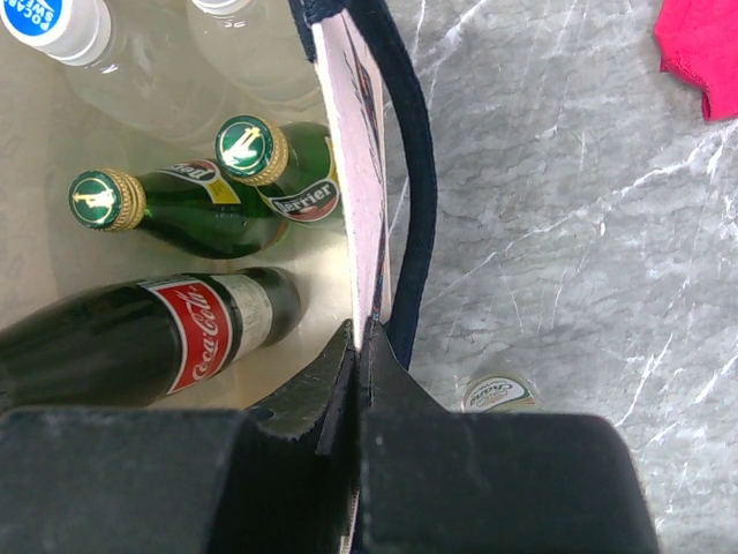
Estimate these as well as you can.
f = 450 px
1. How far do I shift left or right to line up with the green Perrier bottle at x=186, y=204?
9.7 cm left, approximately.
2. Please estimate how far the green cap at x=251, y=150 lies ahead of the gripper tips along its pointing axis.
Looks like 7.3 cm.
3. How far should you strafe to line up with the Coca-Cola bottle at x=129, y=343?
For the Coca-Cola bottle at x=129, y=343: 10.1 cm left.
4. What lateral correction lines the TCP up with the green cap at x=251, y=150?
4.6 cm left, roughly.
5. What's the remaining forward stroke to the green Perrier bottle at x=186, y=204?
9.9 cm more.
6. In gripper-forward terms, how far away is the Coca-Cola bottle at x=129, y=343 from the tips?
The Coca-Cola bottle at x=129, y=343: 1.8 cm.
